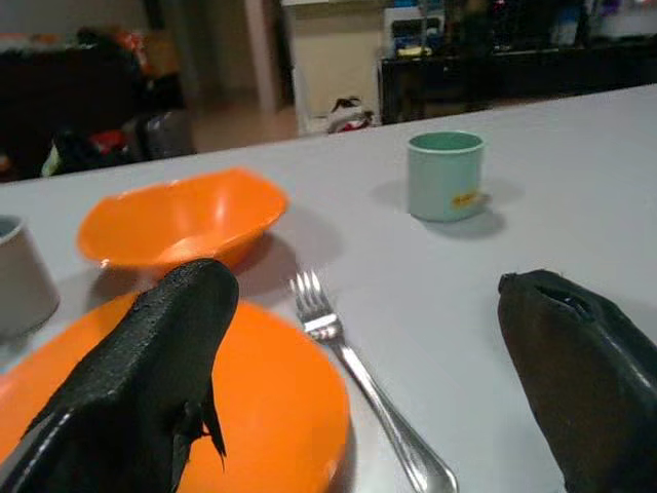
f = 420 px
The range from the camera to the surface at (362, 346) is 11.1 in.
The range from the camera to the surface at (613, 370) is 2.5 in.
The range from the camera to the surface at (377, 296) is 13.1 in.
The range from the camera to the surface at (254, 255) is 15.9 in.
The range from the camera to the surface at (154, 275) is 13.1 in.
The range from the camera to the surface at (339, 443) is 8.0 in.
